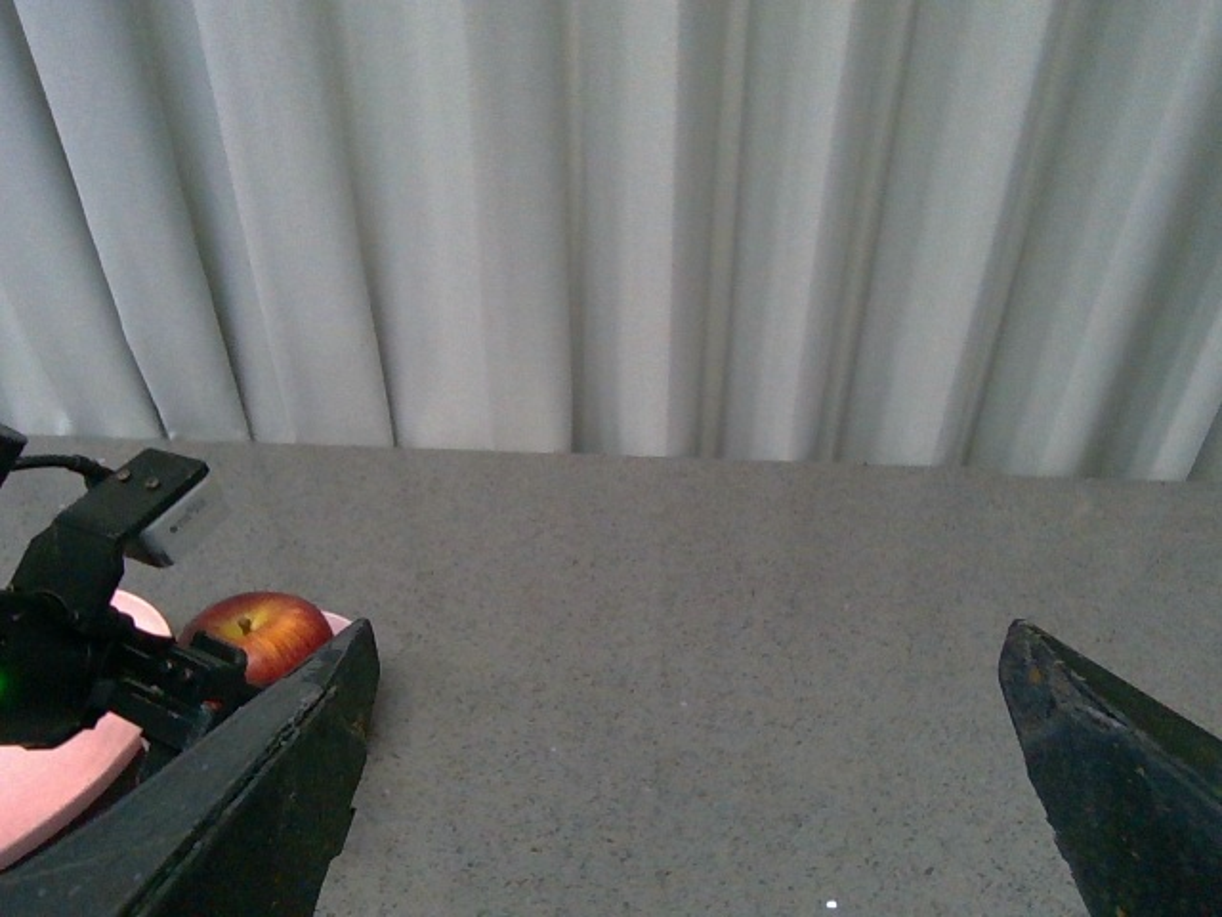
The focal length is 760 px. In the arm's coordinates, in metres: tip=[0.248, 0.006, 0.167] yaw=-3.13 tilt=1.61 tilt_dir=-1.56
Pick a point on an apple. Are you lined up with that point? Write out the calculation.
Apple: pixel (277, 629)
Where the gripper would land if lowered straight down: below the image
Offset right in the image ≈ -0.185 m
Offset up in the image ≈ 0.230 m
Image right, in the arm's axes = (cos(yaw), sin(yaw)) = (cos(-3.13), sin(-3.13)) = (-1.000, -0.012)
Image up, in the arm's axes = (-sin(yaw), cos(yaw)) = (0.012, -1.000)
Move = offset right × image right + offset up × image up = -0.185 × (-1.000, -0.012) + 0.230 × (0.012, -1.000) = (0.188, -0.228) m
New position = tip + move = (0.248, 0.006) + (0.188, -0.228) = (0.436, -0.222) m
Distance to move = √(0.188² + (-0.228)²) = 0.296 m
Lined up (within 0.02 m)? 0.296 ≥ 0.02, so no
